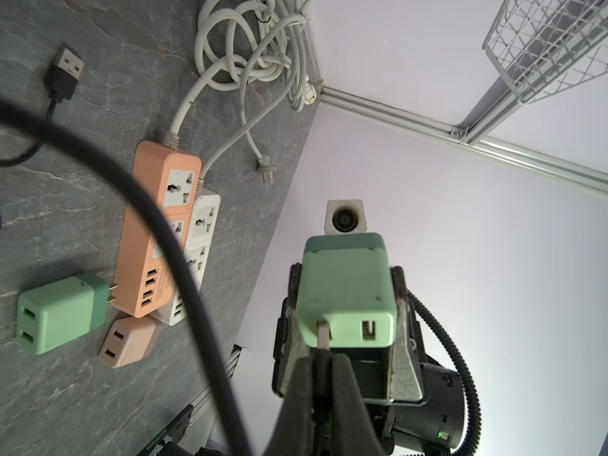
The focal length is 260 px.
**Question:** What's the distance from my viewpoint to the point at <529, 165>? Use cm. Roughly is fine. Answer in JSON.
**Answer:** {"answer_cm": 61}

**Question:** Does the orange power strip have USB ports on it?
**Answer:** Yes, it has a row of USB ports near one end.

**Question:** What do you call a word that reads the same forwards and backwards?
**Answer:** A palindrome

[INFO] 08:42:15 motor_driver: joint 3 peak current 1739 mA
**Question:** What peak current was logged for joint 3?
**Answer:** The logged peak current for joint 3 was 1739 mA.

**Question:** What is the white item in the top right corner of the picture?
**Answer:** A wire basket

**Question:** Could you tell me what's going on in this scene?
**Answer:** A robotic gripper is holding a green charging adapter near a grey, marble-patterned surface. On the surface are an orange power strip, a white power strip, another green adapter, a small pink adapter and a loose USB plug. Coiled white cables lie at the far end, beside a plain pale wall.

